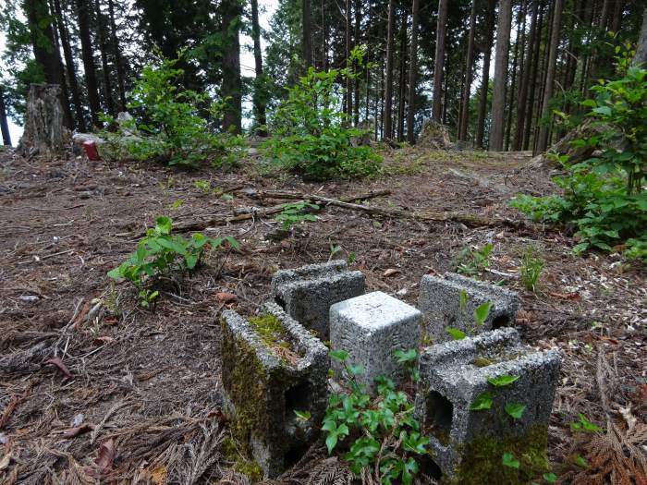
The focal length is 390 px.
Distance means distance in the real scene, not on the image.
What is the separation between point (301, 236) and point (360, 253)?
1.89ft

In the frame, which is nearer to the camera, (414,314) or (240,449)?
(240,449)

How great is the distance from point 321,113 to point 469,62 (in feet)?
33.9

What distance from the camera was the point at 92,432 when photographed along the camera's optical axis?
64.6 inches

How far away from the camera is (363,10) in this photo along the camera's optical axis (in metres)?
19.9

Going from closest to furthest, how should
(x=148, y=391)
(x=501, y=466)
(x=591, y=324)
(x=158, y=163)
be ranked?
(x=501, y=466) < (x=148, y=391) < (x=591, y=324) < (x=158, y=163)

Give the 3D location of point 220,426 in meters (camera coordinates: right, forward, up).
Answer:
(-0.44, 1.65, -0.78)

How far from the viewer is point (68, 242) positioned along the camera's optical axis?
11.6 ft

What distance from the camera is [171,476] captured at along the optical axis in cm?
145

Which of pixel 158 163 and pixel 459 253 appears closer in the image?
pixel 459 253

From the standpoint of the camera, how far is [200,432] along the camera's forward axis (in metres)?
1.63

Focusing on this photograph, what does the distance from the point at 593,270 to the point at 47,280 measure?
13.8 feet

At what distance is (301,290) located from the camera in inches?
81.1

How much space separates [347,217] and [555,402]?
2944mm

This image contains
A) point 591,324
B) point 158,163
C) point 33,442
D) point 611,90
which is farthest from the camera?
point 158,163

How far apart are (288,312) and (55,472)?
113cm

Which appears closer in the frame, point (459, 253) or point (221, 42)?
point (459, 253)

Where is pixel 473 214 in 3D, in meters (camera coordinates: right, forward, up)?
(1.74, 4.51, 0.32)

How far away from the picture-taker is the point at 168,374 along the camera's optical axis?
200 centimetres

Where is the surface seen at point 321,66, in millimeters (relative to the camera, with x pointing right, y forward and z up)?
(-144, 24375, 11025)

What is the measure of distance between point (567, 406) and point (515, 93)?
2789 cm

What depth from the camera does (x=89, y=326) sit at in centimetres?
235

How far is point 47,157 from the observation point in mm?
7258
